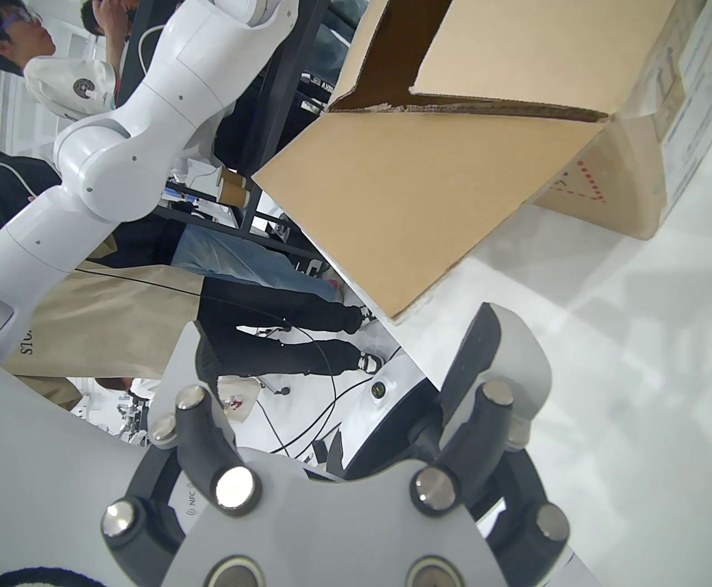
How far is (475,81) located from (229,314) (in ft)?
2.834

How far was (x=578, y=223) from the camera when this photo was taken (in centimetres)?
23.4

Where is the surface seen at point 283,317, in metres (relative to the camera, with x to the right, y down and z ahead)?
(-0.228, 0.078, 0.975)

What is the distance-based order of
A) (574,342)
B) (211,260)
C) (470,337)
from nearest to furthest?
1. (470,337)
2. (574,342)
3. (211,260)

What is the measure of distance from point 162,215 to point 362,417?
770mm

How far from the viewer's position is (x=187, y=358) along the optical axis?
92 millimetres

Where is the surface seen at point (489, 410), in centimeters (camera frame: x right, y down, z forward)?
(3.9, 3.1, 7.2)

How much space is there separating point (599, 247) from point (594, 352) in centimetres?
9.2

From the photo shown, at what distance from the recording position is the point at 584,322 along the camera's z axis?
223mm

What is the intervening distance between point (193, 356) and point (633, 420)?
0.978 ft

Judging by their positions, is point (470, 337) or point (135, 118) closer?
point (470, 337)

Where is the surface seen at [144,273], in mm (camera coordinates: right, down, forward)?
(-519, -62, 678)

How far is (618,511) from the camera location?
183 millimetres

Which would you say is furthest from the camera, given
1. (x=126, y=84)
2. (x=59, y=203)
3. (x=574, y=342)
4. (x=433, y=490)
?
(x=126, y=84)

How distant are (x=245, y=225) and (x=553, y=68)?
2.630ft

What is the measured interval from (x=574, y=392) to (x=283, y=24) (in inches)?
21.55

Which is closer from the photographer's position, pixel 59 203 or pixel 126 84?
pixel 59 203

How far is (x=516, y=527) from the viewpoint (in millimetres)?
62

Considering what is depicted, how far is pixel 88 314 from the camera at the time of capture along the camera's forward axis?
0.572m

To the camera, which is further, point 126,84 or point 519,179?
point 126,84

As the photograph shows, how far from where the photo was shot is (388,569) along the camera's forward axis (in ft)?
0.158

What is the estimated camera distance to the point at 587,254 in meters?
0.227

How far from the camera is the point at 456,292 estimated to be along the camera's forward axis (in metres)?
0.330
